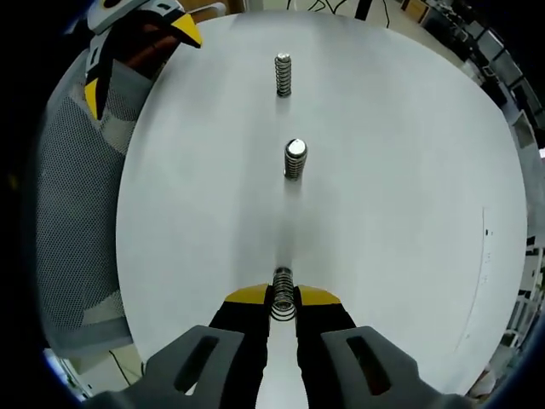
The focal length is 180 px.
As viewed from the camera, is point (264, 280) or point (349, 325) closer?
point (349, 325)

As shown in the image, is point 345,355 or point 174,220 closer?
point 345,355

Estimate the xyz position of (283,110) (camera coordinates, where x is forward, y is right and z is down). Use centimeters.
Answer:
(17.7, 0.4, -10.6)

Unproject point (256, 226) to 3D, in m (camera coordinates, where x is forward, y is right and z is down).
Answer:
(0.162, -0.021, 0.017)

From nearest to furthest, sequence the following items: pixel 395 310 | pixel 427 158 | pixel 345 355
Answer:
pixel 345 355 < pixel 395 310 < pixel 427 158

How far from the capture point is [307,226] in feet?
0.527

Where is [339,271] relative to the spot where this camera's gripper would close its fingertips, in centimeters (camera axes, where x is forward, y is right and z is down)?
(2.9, 5.2, -0.2)

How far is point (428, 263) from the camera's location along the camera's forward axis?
15.1 cm

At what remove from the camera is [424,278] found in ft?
0.489

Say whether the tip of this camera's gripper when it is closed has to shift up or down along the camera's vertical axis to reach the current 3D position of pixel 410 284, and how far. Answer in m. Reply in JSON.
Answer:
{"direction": "down", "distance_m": 0.024}

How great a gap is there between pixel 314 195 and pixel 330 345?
5.14 inches

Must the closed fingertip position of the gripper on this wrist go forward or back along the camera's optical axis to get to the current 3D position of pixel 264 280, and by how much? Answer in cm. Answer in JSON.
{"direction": "forward", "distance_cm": 3.0}

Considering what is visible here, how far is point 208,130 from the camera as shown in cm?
17.6

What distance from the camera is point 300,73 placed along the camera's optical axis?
18.4cm

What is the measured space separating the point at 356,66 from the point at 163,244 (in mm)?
342

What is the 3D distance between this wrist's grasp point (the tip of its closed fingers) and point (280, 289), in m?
0.010

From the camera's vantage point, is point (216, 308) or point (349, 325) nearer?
point (349, 325)

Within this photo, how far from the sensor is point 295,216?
16.2 centimetres

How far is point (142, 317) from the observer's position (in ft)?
0.494

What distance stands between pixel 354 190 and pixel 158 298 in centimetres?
24.5

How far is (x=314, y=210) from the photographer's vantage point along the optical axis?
0.533ft

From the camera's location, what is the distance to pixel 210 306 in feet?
0.502

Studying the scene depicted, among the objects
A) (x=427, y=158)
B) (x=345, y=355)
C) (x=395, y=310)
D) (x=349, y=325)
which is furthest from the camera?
(x=427, y=158)

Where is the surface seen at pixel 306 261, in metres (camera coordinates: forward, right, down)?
(0.157, 0.025, 0.048)

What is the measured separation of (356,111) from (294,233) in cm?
15.6

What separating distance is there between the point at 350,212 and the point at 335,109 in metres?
0.116

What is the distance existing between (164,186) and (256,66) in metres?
0.194
